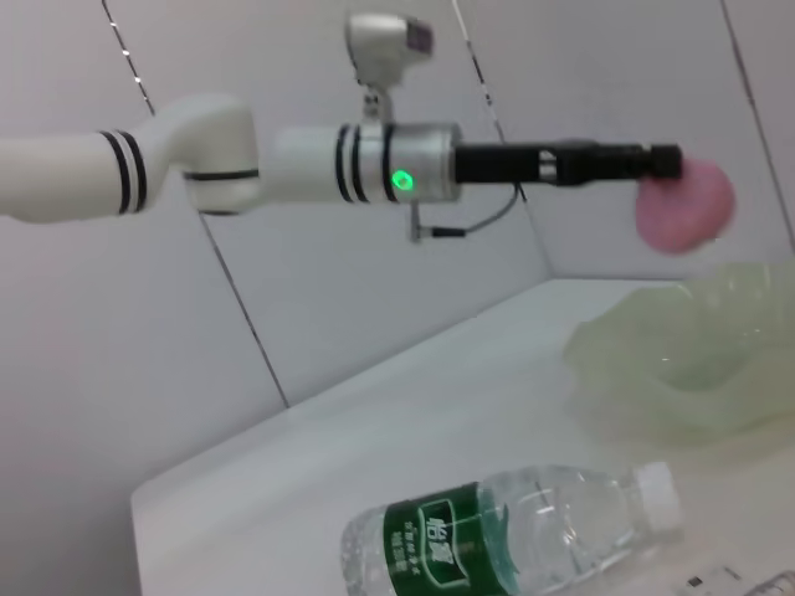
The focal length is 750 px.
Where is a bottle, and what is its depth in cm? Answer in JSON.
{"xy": [531, 530], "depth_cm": 39.7}
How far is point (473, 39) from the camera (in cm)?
97.2
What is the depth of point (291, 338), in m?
0.968
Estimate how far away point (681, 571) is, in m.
0.368
